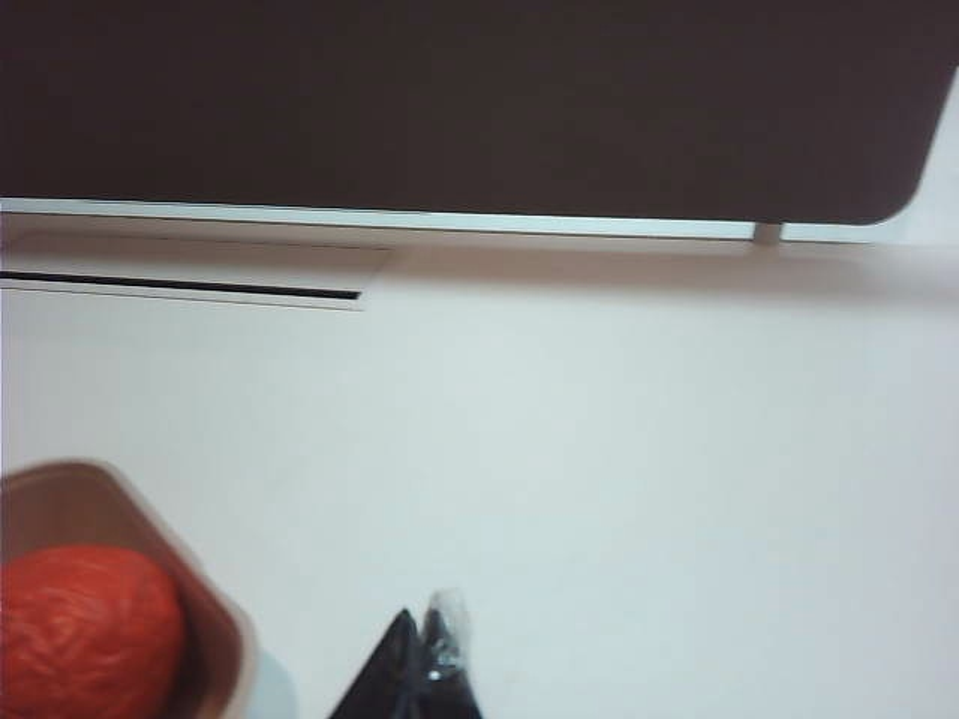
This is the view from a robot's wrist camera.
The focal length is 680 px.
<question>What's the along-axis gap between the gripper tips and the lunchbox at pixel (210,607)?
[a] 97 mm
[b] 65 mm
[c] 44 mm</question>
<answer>a</answer>
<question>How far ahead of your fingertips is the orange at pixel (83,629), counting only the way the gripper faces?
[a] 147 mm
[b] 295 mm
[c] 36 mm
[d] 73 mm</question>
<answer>d</answer>
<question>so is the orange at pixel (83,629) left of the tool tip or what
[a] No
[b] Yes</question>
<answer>b</answer>
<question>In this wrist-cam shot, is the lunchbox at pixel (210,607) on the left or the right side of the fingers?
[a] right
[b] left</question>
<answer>b</answer>
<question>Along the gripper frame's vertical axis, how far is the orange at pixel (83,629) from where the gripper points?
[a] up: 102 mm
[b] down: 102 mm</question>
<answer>b</answer>
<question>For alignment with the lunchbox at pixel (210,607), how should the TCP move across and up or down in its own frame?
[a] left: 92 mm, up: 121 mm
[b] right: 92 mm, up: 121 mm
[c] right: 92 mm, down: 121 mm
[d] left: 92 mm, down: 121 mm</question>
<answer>d</answer>
